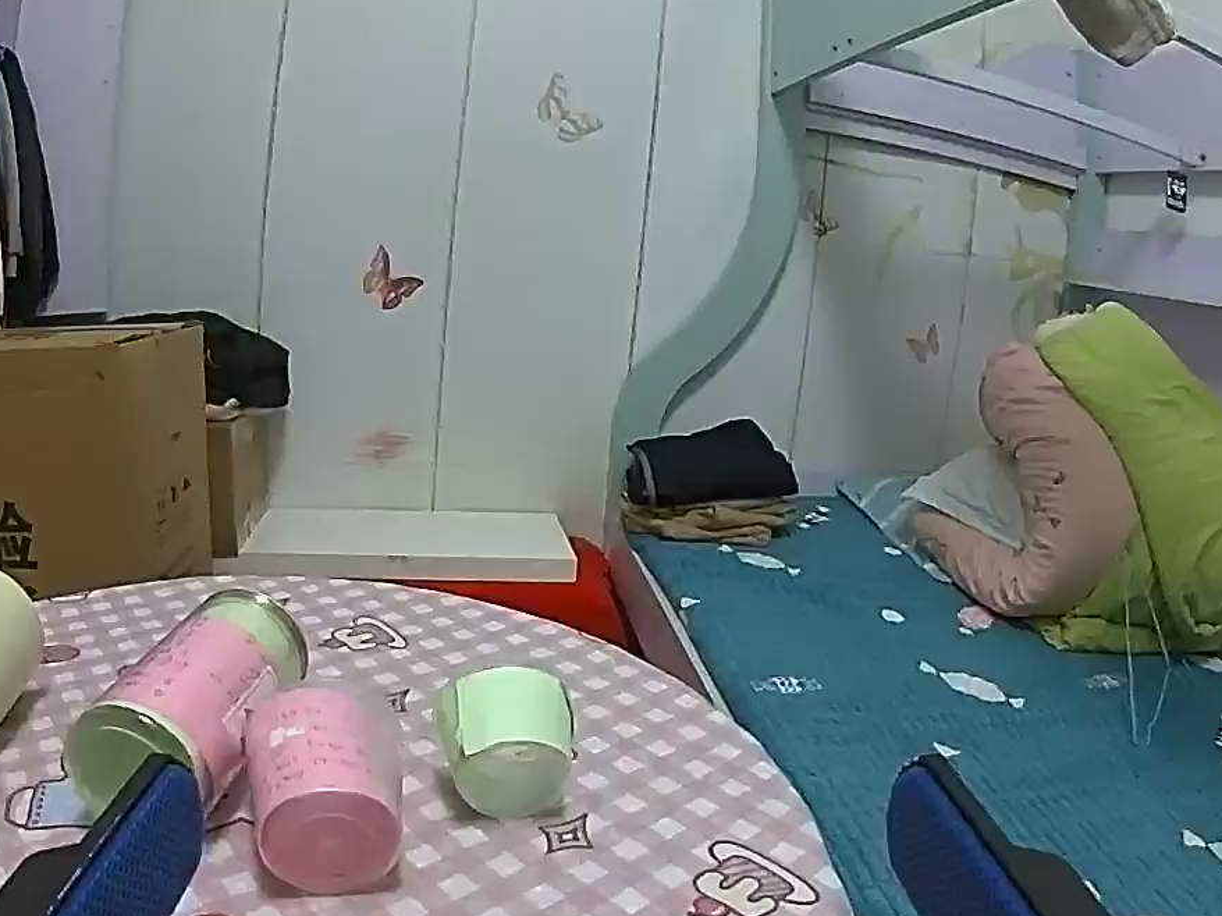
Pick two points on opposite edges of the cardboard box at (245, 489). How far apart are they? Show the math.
True span ≈ 24.5 cm
Edge pixels: (245, 412), (245, 542)
Span in the image = 542 − 412 = 130 px
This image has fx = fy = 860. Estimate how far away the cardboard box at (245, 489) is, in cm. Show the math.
Distance = focal length × true span ÷ span in the image = 860 × 24.5 ÷ 130 = 162.1 cm
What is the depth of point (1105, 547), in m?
1.178
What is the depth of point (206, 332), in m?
1.492
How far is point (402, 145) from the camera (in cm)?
161.9
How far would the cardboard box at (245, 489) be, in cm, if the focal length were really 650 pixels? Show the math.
Distance = focal length × true span ÷ span in the image = 650 × 24.5 ÷ 130 = 122.5 cm
